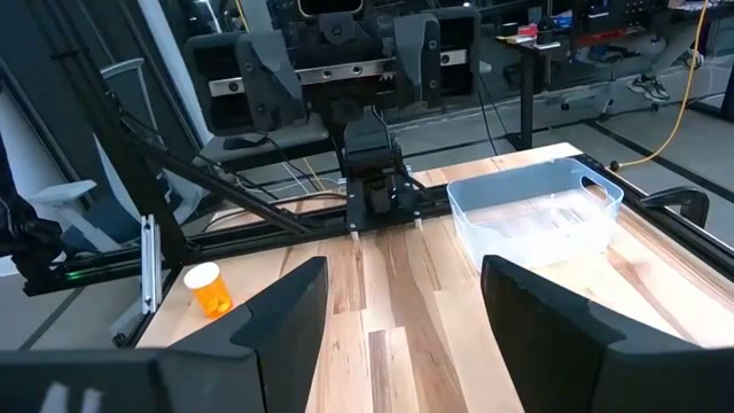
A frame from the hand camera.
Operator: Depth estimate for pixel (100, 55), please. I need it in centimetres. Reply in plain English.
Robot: Pixel (100, 55) is at a depth of 242.9 cm.
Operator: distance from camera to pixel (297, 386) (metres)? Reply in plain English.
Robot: The range from the camera to pixel (297, 386) is 0.078 m.
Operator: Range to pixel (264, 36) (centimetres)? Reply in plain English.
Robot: Relative to the camera, pixel (264, 36) sits at a depth of 21.7 cm.
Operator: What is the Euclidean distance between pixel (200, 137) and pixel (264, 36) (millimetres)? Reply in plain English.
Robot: The vector from pixel (200, 137) to pixel (264, 36) has a length of 3253 mm.
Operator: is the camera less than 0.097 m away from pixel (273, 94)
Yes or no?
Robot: no
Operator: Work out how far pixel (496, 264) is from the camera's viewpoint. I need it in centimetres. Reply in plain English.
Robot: The camera is separated from pixel (496, 264) by 9.7 cm.
